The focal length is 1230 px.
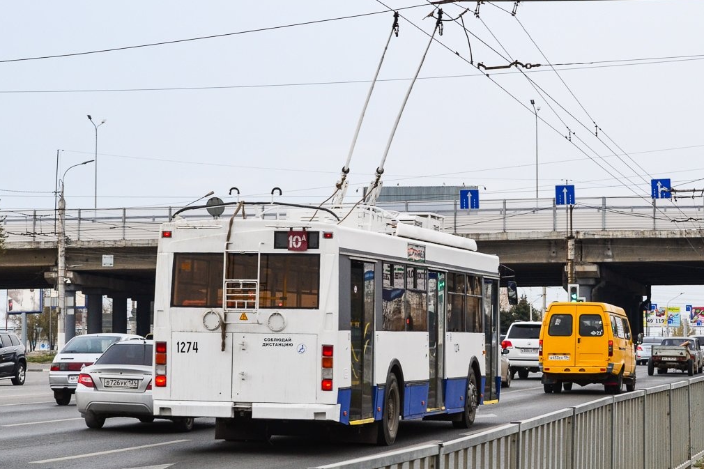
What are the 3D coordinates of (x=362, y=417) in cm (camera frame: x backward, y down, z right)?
(-1534, 228, 13)

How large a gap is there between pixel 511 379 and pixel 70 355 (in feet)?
63.2

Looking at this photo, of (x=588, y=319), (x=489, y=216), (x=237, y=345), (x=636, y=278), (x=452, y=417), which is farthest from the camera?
(x=636, y=278)

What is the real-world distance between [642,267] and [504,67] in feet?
148

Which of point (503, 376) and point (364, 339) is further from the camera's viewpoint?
point (503, 376)

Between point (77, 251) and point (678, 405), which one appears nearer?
point (678, 405)

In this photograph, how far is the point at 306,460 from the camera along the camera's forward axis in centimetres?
1429

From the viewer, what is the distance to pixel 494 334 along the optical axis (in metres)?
21.8

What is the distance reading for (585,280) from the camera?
6019 cm

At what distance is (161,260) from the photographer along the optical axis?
15.6m

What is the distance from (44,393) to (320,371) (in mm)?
19279

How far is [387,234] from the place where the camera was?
17015mm

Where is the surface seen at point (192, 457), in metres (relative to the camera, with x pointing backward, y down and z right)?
(-14.87, 2.70, -1.94)

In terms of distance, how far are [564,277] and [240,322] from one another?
53.0 m

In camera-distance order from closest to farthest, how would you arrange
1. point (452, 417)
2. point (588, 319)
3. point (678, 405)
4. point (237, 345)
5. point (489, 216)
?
point (678, 405) < point (237, 345) < point (452, 417) < point (588, 319) < point (489, 216)

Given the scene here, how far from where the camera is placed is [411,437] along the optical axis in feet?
58.6

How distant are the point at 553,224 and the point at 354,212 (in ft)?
138

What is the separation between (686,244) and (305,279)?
147 feet

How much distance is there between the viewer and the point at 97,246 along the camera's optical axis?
198 feet

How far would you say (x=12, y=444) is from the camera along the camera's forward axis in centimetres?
1668

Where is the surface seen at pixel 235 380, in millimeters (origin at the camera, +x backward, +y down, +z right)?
(-15013, 1780, -1426)

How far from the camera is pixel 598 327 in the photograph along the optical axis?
33203mm

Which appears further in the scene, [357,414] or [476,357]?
[476,357]
